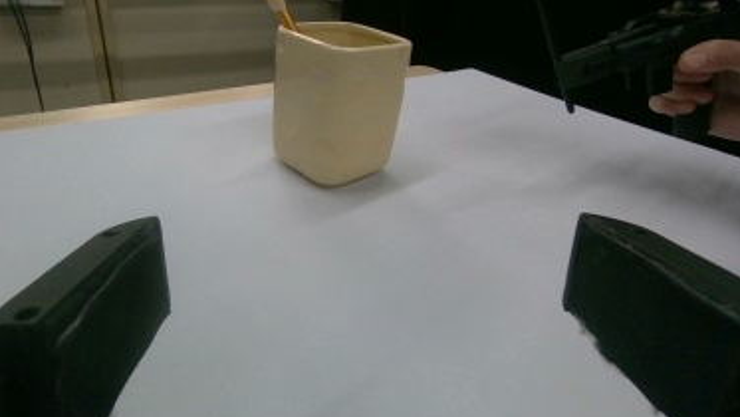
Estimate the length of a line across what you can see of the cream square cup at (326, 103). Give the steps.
Actual size: about 10.0 cm
Edge pixels: (273, 101), (400, 107)
Size in pixels = sqrt((400 - 273)^2 + (107 - 101)^2) = 127 px
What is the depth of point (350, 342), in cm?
22.0
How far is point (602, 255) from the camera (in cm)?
7.5
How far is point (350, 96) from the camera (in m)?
0.299
